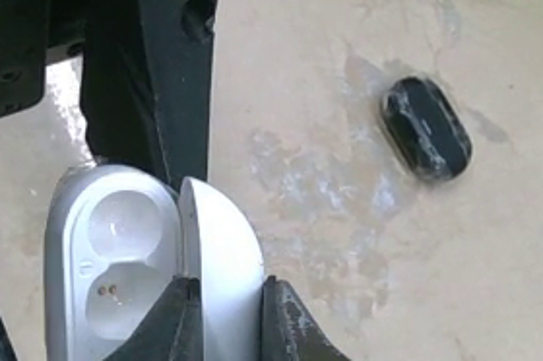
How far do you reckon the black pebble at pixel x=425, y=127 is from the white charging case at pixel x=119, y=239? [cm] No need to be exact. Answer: 33 cm.
